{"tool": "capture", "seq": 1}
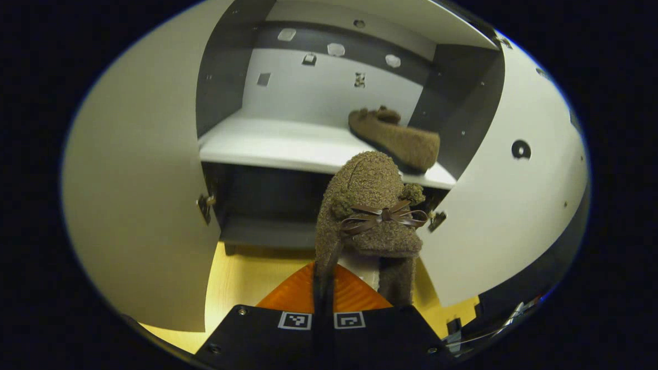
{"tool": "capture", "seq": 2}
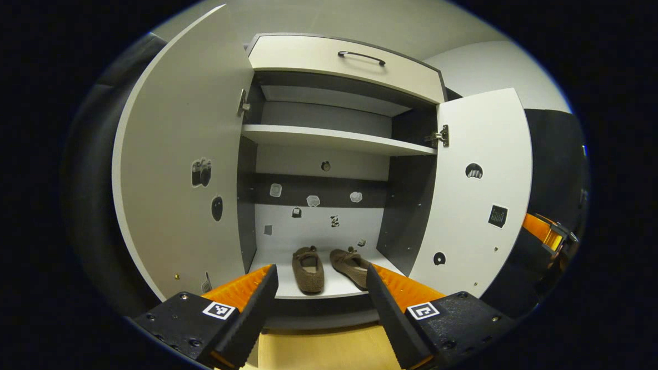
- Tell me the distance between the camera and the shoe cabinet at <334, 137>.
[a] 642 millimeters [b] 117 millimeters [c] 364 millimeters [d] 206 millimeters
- [c]
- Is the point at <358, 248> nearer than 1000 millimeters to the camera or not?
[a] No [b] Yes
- [b]
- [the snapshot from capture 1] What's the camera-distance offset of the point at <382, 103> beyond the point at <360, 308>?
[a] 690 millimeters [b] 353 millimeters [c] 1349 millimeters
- [b]
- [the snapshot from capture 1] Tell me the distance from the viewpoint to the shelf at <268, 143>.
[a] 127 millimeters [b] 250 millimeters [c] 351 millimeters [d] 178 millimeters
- [b]
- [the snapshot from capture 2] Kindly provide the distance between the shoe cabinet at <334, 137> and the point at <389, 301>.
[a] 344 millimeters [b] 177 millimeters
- [a]
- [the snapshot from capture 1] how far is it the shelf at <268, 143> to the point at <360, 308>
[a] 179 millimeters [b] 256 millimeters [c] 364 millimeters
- [b]
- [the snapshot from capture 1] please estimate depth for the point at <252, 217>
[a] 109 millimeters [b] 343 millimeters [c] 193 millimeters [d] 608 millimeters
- [b]
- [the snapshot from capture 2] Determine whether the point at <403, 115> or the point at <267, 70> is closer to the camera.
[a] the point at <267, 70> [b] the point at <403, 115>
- [a]
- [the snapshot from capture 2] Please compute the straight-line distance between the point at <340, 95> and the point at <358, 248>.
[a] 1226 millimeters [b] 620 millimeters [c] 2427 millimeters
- [b]
